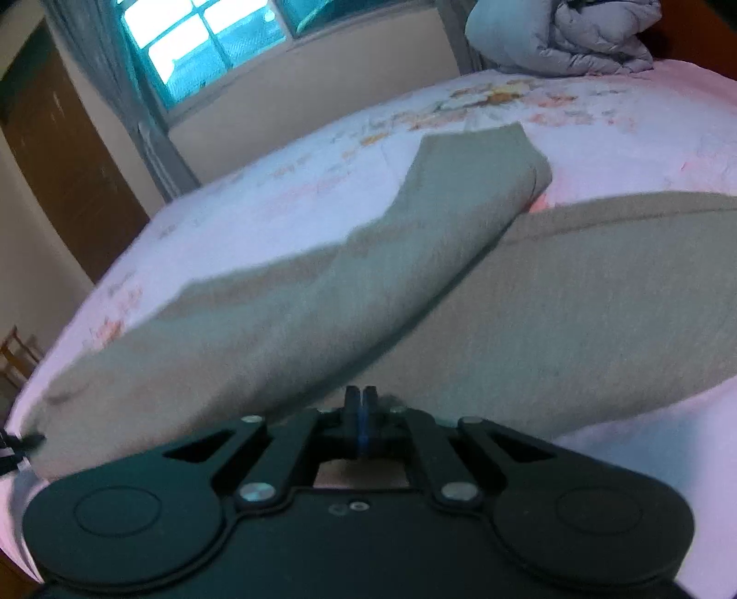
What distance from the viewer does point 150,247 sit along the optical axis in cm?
80.5

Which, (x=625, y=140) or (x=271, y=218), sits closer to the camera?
(x=625, y=140)

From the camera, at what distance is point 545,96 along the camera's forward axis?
1.546 ft

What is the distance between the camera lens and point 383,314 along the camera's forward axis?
0.184 m

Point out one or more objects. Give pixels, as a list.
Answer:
- window (198, 41)
- rolled grey quilt (566, 36)
- brown wooden door (60, 161)

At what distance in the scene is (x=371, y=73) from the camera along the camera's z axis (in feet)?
4.443

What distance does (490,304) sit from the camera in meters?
0.179

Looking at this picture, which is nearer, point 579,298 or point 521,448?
point 521,448

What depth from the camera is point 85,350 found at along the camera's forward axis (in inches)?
18.30

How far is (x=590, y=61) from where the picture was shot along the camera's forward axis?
520 millimetres

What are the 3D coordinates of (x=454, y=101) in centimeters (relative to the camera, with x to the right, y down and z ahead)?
(19.7, -47.1, 63.6)

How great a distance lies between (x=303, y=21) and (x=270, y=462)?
1926mm

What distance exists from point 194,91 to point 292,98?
57.6 cm

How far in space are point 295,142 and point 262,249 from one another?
0.835m

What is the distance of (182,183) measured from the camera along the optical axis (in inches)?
59.59

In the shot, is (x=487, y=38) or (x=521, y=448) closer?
(x=521, y=448)

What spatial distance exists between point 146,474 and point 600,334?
17.6 centimetres

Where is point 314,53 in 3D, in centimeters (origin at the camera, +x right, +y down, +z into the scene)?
(-24.3, -124.4, 128.1)
